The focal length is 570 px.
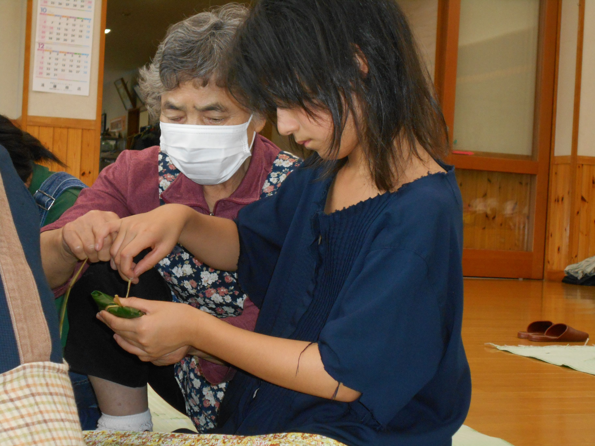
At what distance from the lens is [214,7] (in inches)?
61.7

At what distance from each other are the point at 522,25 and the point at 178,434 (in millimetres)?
5490

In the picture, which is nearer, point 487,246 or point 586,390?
point 586,390

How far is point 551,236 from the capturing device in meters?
5.43

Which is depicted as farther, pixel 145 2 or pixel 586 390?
pixel 145 2

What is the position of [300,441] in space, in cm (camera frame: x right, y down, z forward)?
(0, 29, 76)

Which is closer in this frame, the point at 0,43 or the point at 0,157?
the point at 0,157

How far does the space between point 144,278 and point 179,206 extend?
0.73ft

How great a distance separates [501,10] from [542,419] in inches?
181

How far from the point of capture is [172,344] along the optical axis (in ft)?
2.74

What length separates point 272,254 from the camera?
1.15 metres

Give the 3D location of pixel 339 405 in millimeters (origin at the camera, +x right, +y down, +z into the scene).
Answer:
(62, 269, 838)

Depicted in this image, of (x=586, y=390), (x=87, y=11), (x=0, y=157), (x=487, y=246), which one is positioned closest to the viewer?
(x=0, y=157)

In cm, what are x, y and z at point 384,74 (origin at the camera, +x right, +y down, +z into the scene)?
(13, -22, 86)

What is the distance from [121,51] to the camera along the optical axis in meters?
8.19

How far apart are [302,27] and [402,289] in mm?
407

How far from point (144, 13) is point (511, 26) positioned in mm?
3968

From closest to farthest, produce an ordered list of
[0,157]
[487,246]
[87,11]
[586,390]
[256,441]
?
[0,157] < [256,441] < [586,390] < [87,11] < [487,246]

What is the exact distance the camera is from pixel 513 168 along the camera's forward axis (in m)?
5.33

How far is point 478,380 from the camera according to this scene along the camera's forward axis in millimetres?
1981

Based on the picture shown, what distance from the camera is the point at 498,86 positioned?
5.30 m

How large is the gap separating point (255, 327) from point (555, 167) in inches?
200

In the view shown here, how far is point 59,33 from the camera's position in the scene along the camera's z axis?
362cm
